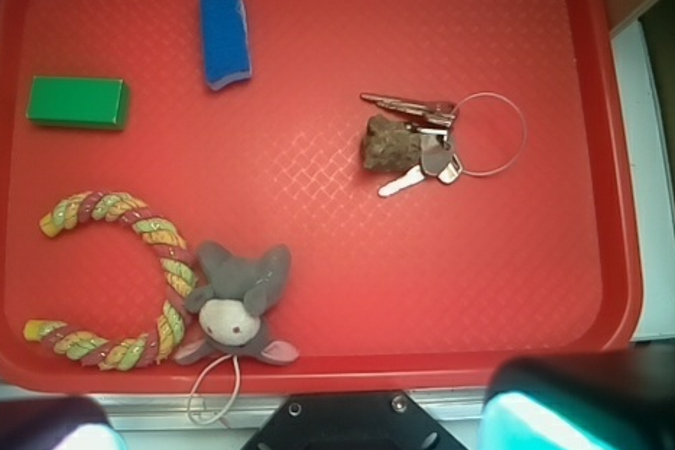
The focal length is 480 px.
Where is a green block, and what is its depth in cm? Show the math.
Pixel: (64, 102)
Edge pixels: (31, 99), (128, 105)
Size in pixels = √((128 - 31)² + (105 - 99)²) = 97 px
Actual size ≈ 6.3 cm
Depth = focal length × actual size / size in pixels = 480 × 6.3 / 97 = 31.2 cm
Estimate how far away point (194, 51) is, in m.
0.31
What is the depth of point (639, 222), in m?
0.30
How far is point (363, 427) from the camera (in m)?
0.26
